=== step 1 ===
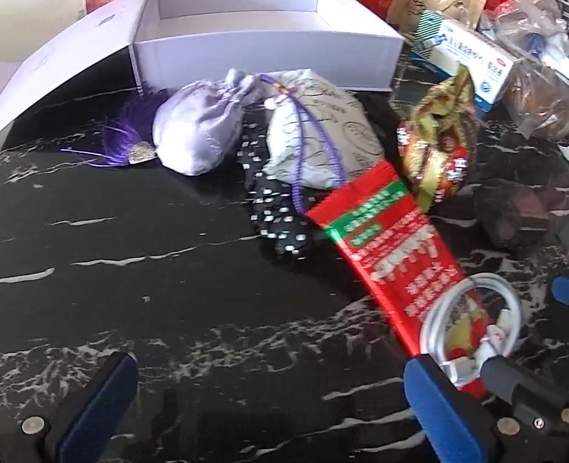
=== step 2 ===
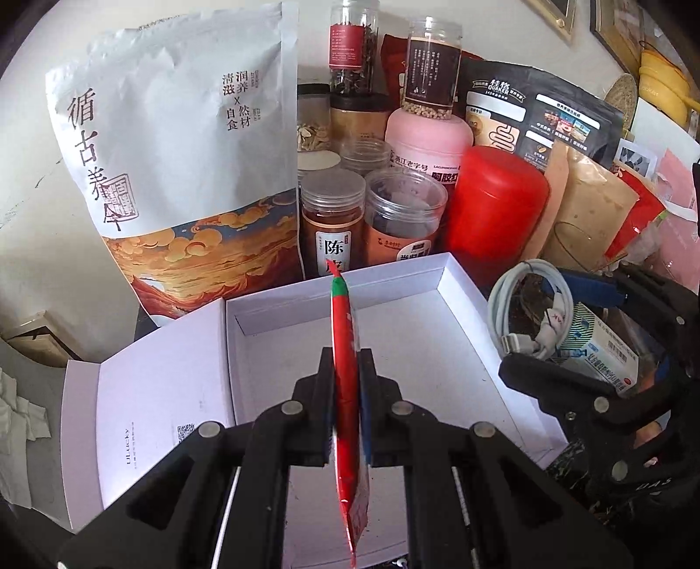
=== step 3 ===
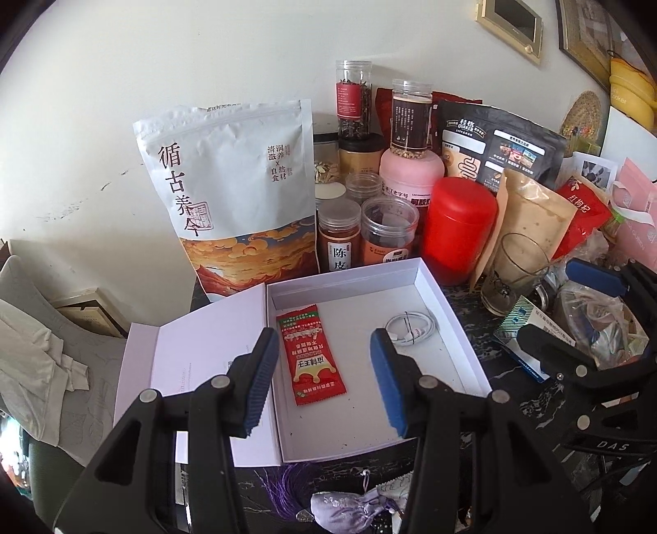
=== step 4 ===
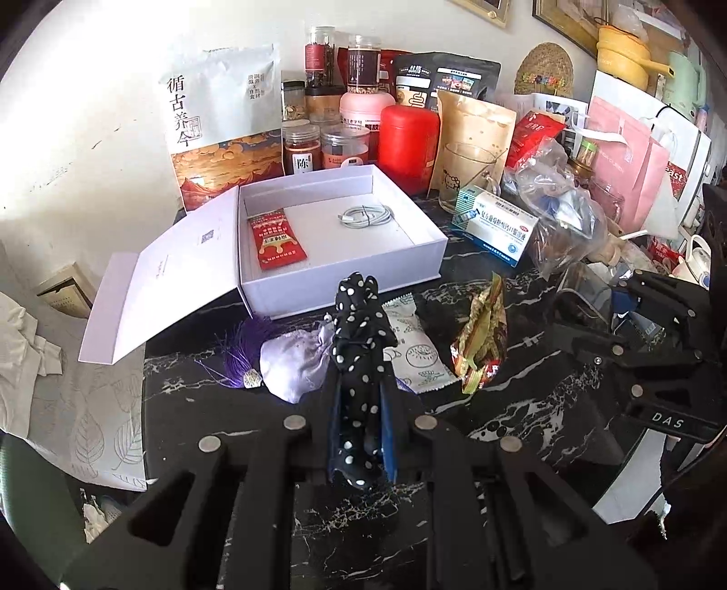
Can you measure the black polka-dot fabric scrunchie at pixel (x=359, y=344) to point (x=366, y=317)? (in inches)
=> 0.5
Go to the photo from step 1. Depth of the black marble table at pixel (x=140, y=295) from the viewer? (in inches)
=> 6.3
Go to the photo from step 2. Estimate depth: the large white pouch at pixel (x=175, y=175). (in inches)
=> 5.6
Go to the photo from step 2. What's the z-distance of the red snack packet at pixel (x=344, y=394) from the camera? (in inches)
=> 3.7
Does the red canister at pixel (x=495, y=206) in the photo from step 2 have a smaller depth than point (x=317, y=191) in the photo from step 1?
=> no
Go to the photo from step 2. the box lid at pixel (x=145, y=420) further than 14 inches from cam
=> no
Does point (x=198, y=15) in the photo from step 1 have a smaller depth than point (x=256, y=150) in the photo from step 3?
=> no
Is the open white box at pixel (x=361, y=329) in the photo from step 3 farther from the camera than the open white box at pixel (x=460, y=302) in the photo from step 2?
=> yes
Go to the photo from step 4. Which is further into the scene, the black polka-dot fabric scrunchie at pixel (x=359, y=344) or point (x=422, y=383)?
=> point (x=422, y=383)
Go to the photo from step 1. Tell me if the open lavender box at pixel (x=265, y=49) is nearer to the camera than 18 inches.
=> yes
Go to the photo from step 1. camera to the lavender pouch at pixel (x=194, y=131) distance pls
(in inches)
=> 7.3
